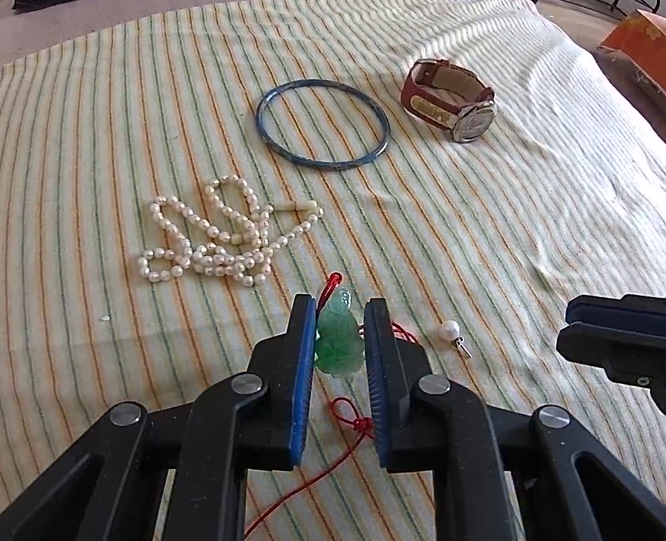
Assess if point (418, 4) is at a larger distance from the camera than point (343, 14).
yes
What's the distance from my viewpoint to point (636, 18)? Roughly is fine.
947 mm
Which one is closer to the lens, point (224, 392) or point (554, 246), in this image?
point (224, 392)
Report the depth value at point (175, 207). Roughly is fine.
154 mm
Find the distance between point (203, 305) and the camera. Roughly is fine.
141 mm
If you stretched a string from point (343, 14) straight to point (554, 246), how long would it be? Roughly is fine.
224 mm
